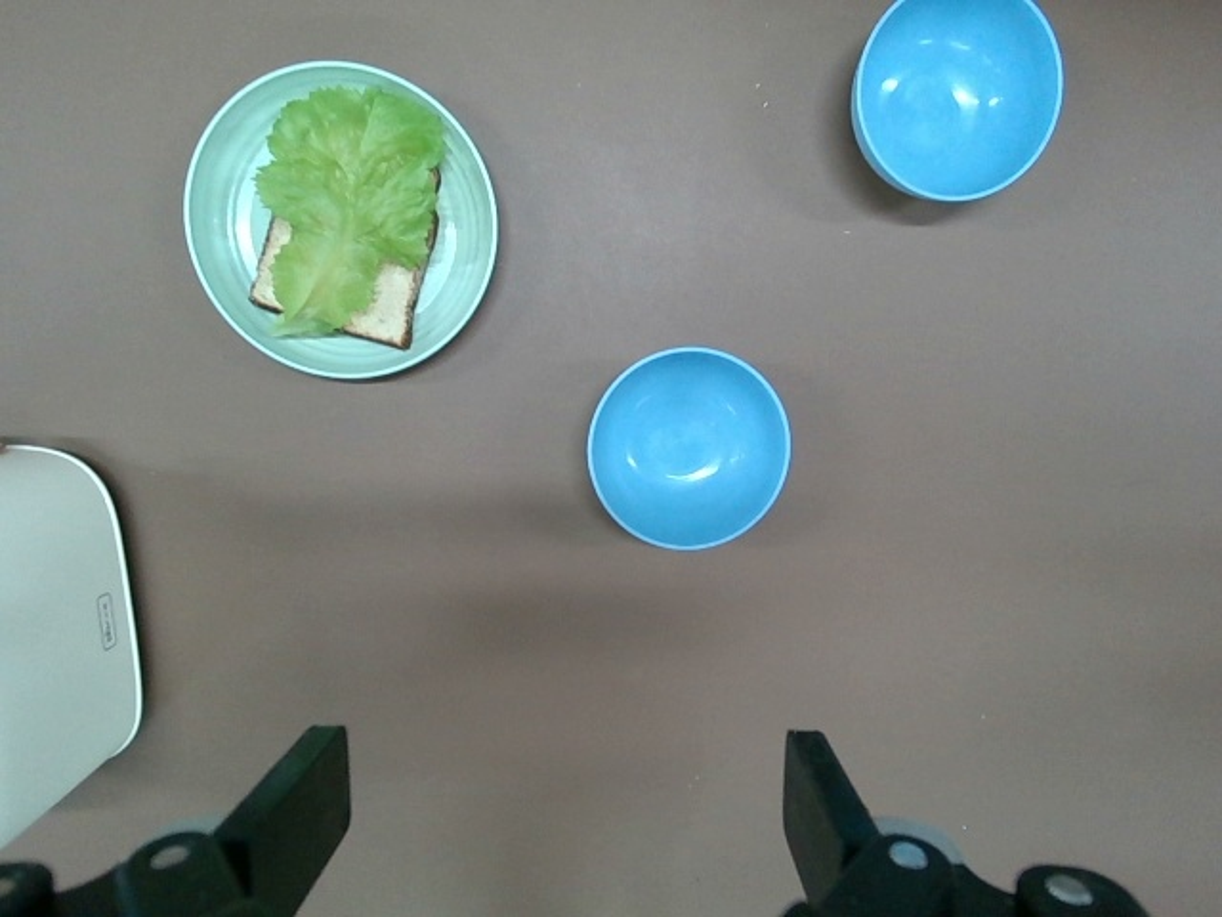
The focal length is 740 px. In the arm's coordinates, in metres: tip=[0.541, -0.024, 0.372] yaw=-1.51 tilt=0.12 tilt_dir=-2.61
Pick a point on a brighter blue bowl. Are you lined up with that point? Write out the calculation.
Brighter blue bowl: pixel (690, 430)
Going straight down, the gripper lands at: (574, 454)
Offset right in the image ≈ 0.082 m
Offset up in the image ≈ 0.016 m
Image right, in the arm's axes = (cos(yaw), sin(yaw)) = (cos(-1.51), sin(-1.51)) = (0.061, -0.998)
Image up, in the arm's axes = (-sin(yaw), cos(yaw)) = (0.998, 0.061)
Move = offset right × image right + offset up × image up = 0.082 × (0.061, -0.998) + 0.016 × (0.998, 0.061) = (0.021, -0.081) m
Target = tip + move = (0.541, -0.024) + (0.021, -0.081) = (0.562, -0.105) m
Distance to move = √(0.021² + (-0.081)²) = 0.084 m
Lined up (within 0.02 m)? 0.084 ≥ 0.02, so no
